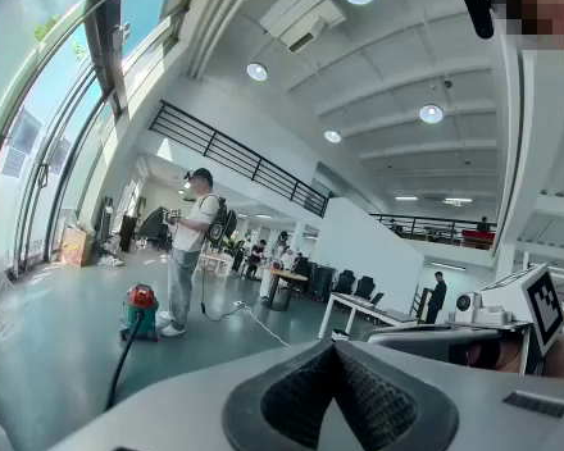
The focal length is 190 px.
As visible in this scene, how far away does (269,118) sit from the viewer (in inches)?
237.85

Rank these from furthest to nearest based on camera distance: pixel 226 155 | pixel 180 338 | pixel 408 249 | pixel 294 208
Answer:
pixel 294 208 > pixel 226 155 > pixel 408 249 > pixel 180 338

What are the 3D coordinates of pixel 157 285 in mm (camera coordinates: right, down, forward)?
(-2226, 974, 3158)

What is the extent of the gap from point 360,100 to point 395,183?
459.8cm

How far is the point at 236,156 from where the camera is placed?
5.45 m

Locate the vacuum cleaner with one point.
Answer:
(141,311)

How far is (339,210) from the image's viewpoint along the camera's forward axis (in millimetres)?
6640

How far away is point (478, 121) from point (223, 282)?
8.33m

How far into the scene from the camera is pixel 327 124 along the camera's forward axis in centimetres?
678.5

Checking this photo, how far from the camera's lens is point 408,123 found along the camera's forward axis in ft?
16.32

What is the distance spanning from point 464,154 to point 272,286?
24.078 feet

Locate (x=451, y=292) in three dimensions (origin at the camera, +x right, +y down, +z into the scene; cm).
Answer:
(519.3, 206.2, 425.9)

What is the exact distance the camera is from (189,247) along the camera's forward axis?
1940 millimetres

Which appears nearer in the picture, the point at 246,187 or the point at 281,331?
the point at 281,331

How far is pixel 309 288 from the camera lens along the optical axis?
570.1 cm

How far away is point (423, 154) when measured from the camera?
564.6 centimetres

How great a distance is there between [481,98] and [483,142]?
1.69 metres

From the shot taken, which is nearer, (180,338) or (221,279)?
(180,338)
